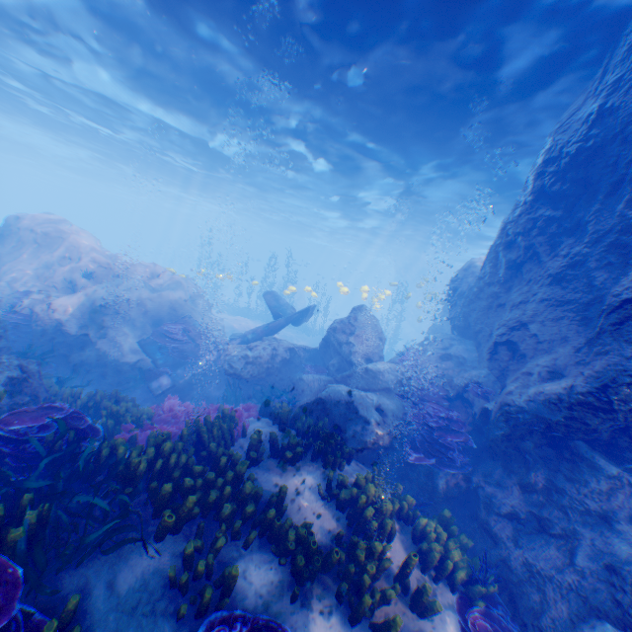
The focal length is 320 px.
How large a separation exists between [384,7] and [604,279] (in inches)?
331

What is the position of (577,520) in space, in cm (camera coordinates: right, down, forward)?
(493, 387, 596)

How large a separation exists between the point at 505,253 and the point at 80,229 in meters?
20.3

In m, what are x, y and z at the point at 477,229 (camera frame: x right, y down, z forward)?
(12.99, -6.95, 25.42)

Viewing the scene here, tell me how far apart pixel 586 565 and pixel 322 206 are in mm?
29831

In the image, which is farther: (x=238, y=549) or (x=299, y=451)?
(x=299, y=451)

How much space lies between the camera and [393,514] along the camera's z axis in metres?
6.59

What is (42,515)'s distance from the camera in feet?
12.9

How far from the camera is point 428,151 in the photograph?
14.7 m

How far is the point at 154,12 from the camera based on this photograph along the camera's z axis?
33.1 feet

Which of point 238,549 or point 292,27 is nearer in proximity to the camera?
point 238,549

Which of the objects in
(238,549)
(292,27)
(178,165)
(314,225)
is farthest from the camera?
(314,225)

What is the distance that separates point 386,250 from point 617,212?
43108 mm

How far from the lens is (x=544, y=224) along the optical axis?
9031 millimetres

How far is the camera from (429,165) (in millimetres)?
16094

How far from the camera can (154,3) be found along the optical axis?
971cm

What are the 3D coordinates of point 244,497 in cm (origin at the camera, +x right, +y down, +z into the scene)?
(-119, 302, 527)

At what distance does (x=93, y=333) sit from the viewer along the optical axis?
13.0 m

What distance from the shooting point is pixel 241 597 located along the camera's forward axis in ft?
14.1

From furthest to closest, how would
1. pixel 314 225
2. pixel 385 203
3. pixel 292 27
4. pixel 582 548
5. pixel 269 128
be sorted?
pixel 314 225, pixel 385 203, pixel 269 128, pixel 292 27, pixel 582 548

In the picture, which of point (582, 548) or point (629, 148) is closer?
point (582, 548)

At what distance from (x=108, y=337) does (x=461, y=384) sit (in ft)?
45.6

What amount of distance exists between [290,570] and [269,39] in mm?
13679
